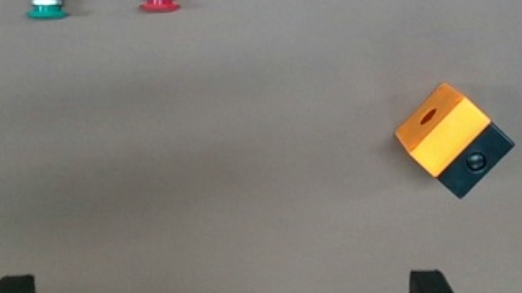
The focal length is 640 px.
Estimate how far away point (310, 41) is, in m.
0.630
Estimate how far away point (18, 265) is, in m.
0.669
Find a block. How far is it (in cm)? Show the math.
Pixel: (452, 139)
Opposite edges: (420, 107), (486, 173)
Apparent span = √((486 - 420)² + (173 - 107)²) = 93 px
Physical span ≈ 8.8 cm
Depth = focal length × physical span / apparent span = 640 × 8.8 / 93 = 60.6 cm
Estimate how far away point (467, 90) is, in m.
0.635
